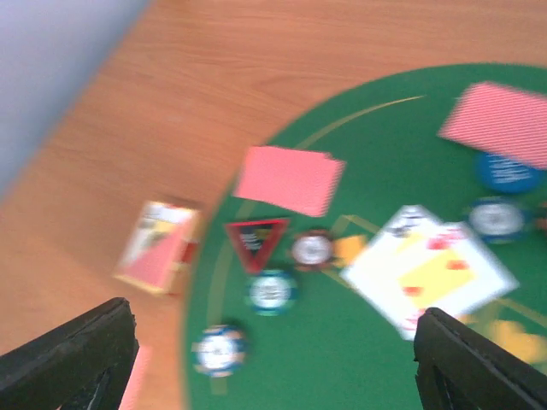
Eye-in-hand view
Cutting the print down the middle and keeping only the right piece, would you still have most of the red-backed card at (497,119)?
yes
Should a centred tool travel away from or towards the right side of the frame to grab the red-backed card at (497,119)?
towards
